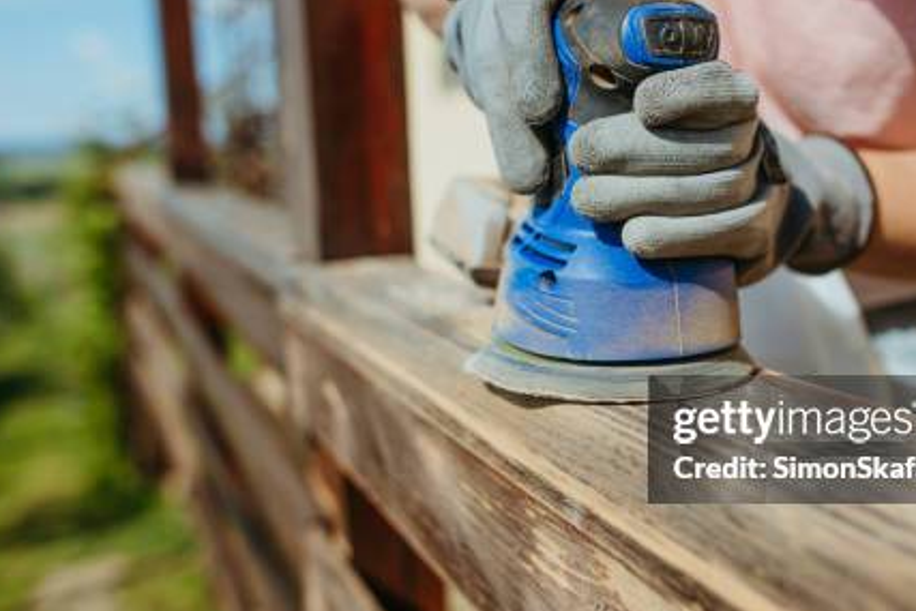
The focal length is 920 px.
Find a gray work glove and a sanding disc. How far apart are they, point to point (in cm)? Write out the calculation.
Gray work glove: at (721, 179), depth ≈ 39.4 cm
Sanding disc: at (608, 376), depth ≈ 40.5 cm
Offset in the image plane ≈ 9.8 cm
Depth offset = 40.5 - 39.4 = 1.1 cm
Distance = sqrt(offset in the image plane^2 + depth offset^2) = sqrt(9.8^2 + 1.1^2) = 9.9 cm
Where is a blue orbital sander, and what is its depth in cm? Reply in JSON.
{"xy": [586, 262], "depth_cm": 40.9}
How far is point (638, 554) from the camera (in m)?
0.329
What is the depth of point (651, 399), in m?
0.400
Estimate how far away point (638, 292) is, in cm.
40.2
